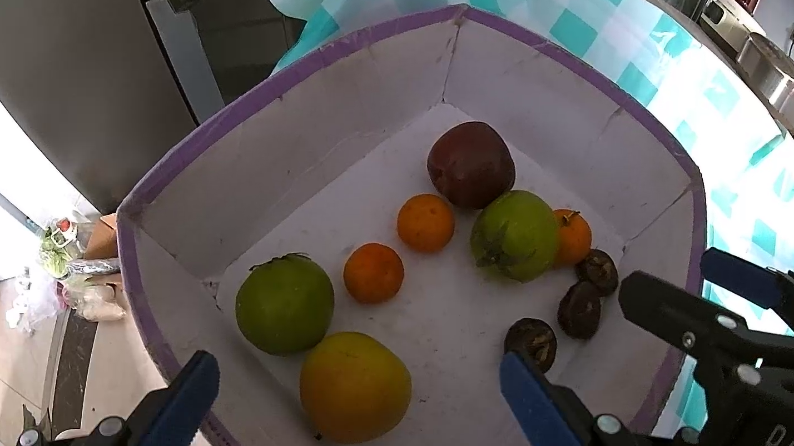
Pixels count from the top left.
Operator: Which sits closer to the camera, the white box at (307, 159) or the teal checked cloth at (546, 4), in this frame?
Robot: The white box
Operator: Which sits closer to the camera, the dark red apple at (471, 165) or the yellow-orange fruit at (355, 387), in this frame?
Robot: The yellow-orange fruit
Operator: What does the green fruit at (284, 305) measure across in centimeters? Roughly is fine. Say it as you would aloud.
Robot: Six centimetres
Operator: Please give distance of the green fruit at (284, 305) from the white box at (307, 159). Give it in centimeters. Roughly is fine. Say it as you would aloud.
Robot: Eleven centimetres
